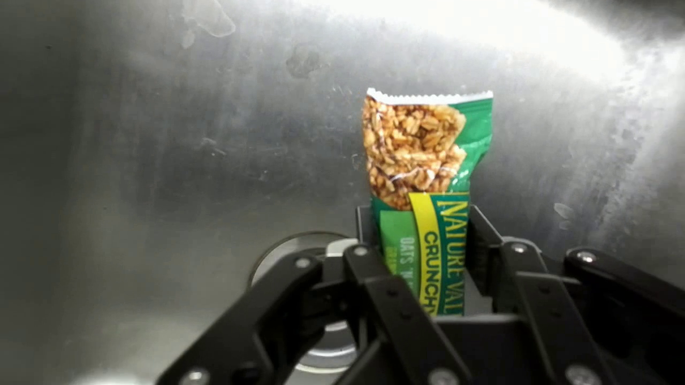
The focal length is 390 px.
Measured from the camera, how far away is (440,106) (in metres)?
0.146

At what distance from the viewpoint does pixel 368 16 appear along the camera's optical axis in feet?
0.776

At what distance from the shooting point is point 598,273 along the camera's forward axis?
116 millimetres

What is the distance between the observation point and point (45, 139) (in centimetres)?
26.2

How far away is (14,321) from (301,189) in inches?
9.70

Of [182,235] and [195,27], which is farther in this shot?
[182,235]

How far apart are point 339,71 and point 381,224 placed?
0.429 feet

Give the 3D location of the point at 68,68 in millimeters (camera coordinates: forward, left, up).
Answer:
(250, 178, 77)

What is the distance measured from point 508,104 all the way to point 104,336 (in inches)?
13.29

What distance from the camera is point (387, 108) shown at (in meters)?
0.149

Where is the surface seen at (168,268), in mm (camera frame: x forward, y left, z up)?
(286, 130, -59)

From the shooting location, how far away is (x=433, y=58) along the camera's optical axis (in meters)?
0.241

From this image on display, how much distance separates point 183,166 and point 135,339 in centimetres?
14.7

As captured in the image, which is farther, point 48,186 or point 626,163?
point 48,186

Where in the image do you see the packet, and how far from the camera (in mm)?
[423, 155], 149 mm

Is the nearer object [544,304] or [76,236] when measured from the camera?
[544,304]

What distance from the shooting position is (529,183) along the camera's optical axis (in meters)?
0.258

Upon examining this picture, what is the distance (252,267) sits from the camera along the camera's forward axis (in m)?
0.284
